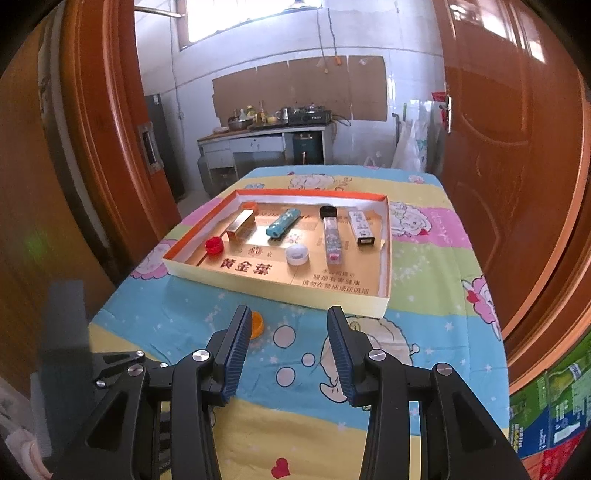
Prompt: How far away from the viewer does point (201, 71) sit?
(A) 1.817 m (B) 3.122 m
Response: (A) 1.817 m

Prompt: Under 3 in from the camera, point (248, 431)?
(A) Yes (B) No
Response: (B) No

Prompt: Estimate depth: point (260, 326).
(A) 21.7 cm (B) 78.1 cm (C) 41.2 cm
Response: (A) 21.7 cm

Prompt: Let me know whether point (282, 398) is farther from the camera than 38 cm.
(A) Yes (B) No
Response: (B) No

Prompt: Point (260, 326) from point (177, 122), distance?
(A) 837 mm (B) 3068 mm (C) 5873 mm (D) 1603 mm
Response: (B) 3068 mm

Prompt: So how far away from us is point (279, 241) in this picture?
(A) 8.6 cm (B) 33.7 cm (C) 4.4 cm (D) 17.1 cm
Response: (B) 33.7 cm

